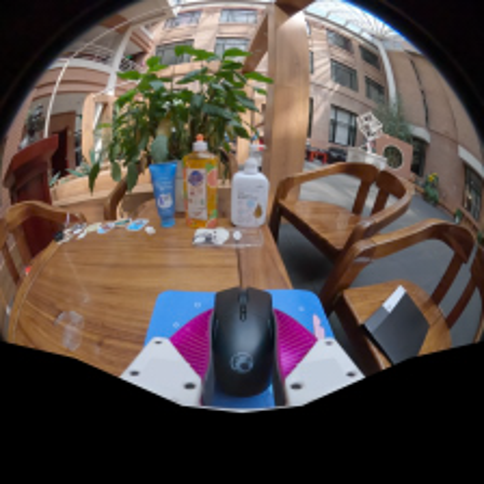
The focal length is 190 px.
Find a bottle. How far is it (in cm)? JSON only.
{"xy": [199, 167], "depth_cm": 37.3}
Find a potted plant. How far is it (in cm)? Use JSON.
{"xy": [156, 122], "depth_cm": 64.6}
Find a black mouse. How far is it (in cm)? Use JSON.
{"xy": [243, 325], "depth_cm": 11.8}
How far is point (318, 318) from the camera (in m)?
0.25
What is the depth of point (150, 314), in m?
0.23
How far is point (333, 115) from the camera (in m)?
5.50
